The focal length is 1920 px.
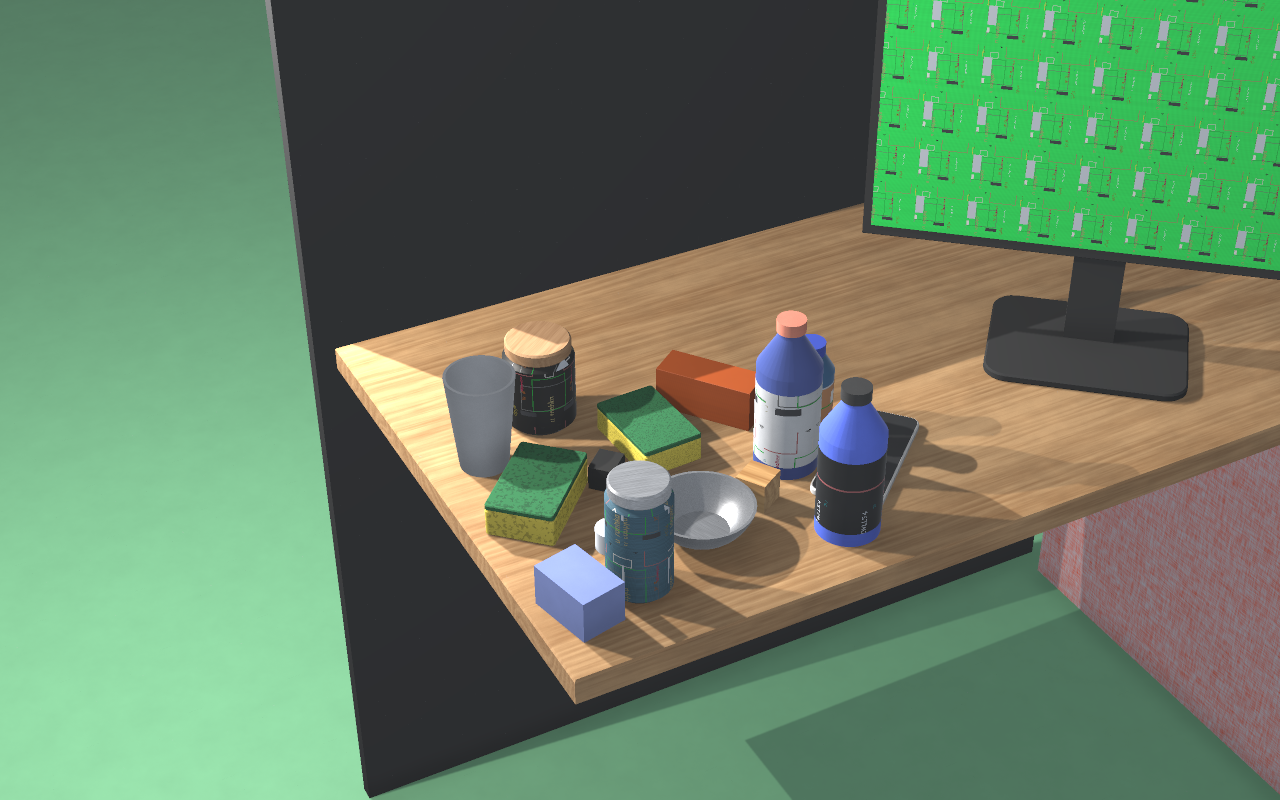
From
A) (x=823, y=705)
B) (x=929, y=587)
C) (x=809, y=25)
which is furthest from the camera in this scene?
(x=929, y=587)

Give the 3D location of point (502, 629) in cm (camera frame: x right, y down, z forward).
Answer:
(-18.6, 31.0, 259.0)

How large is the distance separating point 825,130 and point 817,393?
23.56 inches

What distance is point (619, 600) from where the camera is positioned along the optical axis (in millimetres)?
1764

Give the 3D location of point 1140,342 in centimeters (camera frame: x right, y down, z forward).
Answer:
(55.9, -6.4, 214.3)

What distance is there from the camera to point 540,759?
2695 millimetres

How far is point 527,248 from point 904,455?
560 mm

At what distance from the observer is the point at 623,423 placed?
6.502ft

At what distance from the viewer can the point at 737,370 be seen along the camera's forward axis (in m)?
2.034

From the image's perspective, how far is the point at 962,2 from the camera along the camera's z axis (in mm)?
1950

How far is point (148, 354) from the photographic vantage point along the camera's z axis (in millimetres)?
3543

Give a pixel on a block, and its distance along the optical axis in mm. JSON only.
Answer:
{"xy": [579, 593], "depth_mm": 1744}

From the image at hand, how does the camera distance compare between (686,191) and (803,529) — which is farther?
(686,191)

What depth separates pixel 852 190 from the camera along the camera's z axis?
248.0cm

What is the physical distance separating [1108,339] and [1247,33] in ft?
1.281

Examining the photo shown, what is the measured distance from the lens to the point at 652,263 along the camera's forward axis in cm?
230.9

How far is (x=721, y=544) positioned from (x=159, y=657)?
4.351 ft

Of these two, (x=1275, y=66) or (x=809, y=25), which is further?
(x=809, y=25)
